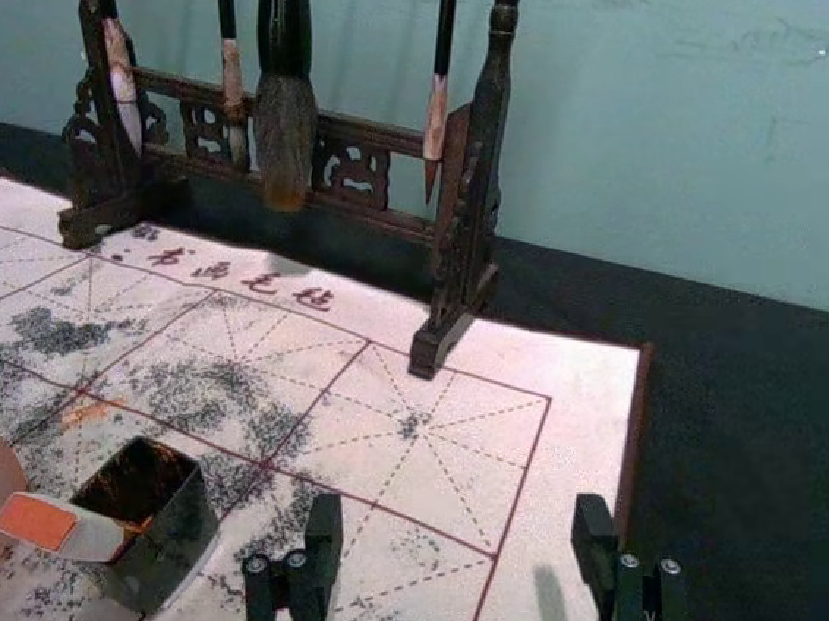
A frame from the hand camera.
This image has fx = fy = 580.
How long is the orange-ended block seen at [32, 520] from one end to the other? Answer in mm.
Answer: about 16 millimetres
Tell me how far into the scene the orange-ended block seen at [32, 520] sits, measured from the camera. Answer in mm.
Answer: about 135 millimetres
